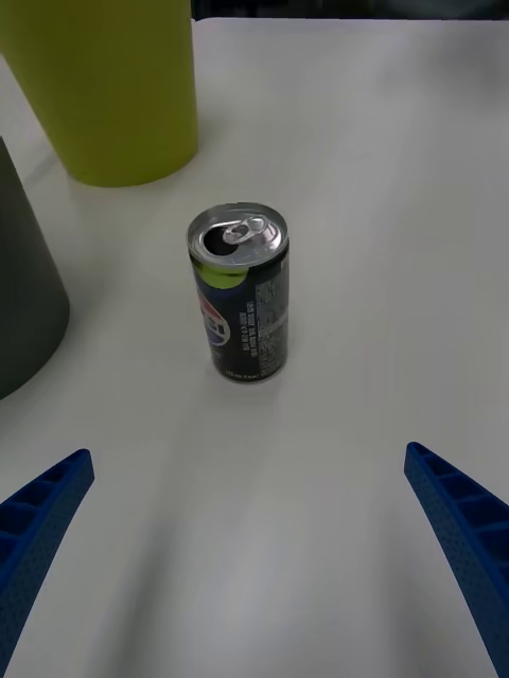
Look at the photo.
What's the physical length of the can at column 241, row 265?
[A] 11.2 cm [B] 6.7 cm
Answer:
[A] 11.2 cm
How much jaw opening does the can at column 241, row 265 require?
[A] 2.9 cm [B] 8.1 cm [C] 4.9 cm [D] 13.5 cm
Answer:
[C] 4.9 cm
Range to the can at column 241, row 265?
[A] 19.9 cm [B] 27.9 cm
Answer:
[A] 19.9 cm
